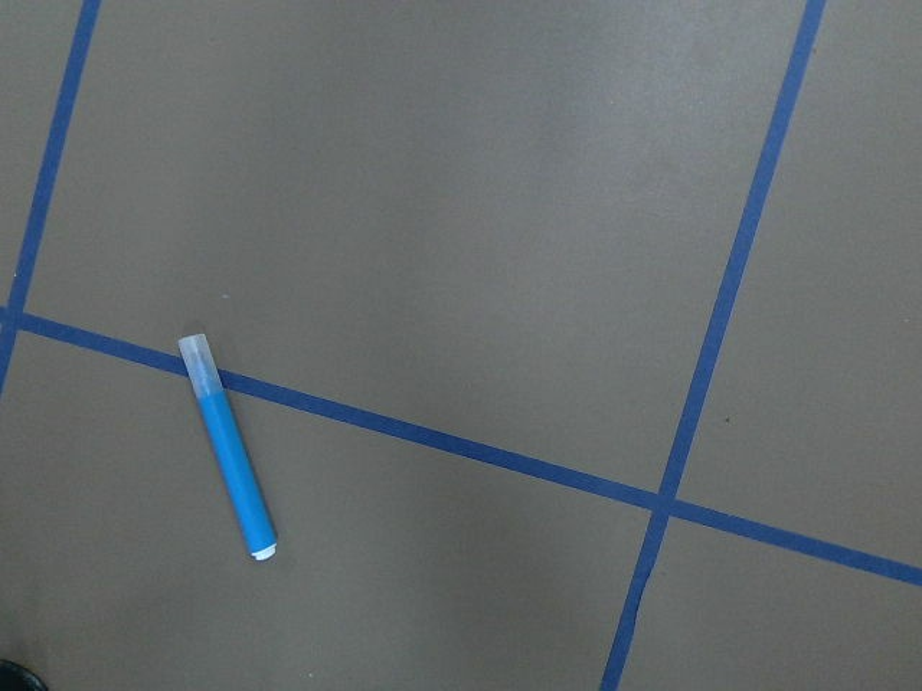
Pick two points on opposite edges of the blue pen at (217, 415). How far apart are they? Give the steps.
True size ≈ 13.3 cm
Edge pixels: (189, 335), (267, 557)
Size in the image = √((267 − 189)² + (557 − 335)²) = 235 px
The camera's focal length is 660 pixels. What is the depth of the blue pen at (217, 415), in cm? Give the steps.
Depth = focal length × true size ÷ size in the image = 660 × 13.3 ÷ 235 = 37.4 cm
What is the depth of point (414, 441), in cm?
38.5
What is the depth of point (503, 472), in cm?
38.5
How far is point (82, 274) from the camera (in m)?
0.388
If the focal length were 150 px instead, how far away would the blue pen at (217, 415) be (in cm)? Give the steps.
Depth = focal length × true size ÷ size in the image = 150 × 13.3 ÷ 235 = 8.5 cm
